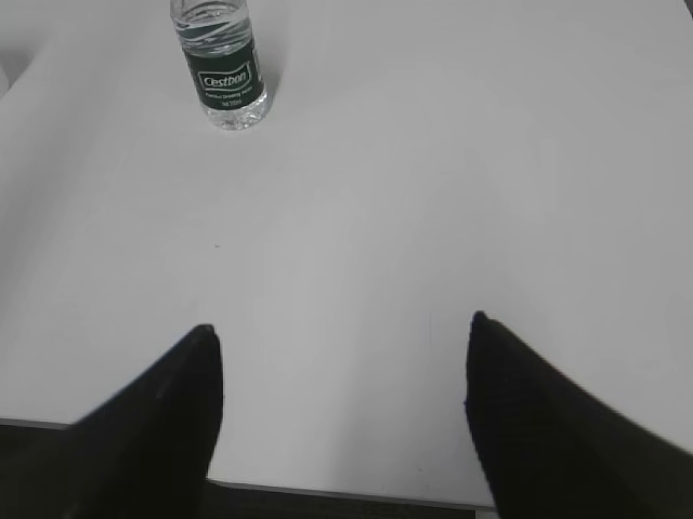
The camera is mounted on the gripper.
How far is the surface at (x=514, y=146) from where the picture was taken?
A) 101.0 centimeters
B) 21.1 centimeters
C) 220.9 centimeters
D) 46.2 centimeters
D
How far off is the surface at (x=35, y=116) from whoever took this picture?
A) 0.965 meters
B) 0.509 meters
B
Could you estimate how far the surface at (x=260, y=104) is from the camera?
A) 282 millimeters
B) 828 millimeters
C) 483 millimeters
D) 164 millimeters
C
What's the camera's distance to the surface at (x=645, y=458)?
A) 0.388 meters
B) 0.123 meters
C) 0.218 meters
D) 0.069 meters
D
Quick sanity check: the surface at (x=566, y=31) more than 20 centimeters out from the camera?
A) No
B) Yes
B
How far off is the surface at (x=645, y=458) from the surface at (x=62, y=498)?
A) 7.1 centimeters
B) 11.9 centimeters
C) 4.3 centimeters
A
